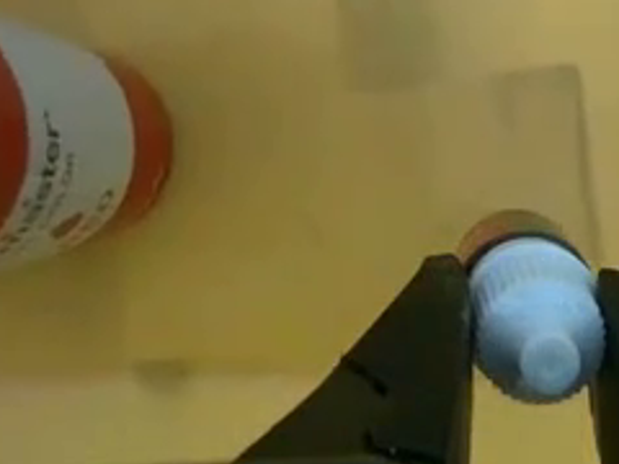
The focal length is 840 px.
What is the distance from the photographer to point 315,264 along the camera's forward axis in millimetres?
156

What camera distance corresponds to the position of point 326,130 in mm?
154

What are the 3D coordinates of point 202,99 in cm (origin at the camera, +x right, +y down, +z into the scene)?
(-1.9, -2.4, 15.6)

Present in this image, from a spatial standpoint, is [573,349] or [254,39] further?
[254,39]

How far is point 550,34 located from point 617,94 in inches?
0.65

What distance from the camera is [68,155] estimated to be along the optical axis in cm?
11.4

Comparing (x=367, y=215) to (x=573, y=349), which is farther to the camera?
(x=367, y=215)

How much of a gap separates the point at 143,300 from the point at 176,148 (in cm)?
2.8

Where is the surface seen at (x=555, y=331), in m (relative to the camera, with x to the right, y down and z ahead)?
(0.026, 0.011, 0.087)

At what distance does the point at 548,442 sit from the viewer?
0.153 meters

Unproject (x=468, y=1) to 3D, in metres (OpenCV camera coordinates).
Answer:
(0.029, -0.042, 0.148)

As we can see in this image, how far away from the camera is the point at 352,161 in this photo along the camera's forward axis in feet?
0.504

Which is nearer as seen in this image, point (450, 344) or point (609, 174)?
point (450, 344)

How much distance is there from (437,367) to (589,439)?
0.295ft

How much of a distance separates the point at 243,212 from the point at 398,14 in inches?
1.81

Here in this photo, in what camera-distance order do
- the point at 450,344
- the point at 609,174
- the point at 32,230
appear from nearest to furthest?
the point at 450,344 < the point at 32,230 < the point at 609,174

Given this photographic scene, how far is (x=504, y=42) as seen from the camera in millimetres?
148

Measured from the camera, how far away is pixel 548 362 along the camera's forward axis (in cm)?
8.6

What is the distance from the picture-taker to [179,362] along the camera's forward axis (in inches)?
6.33

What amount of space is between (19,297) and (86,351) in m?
0.016

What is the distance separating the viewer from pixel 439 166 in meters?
0.151

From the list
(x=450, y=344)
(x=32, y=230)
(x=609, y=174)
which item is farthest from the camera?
(x=609, y=174)

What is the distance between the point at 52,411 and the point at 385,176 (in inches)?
2.89
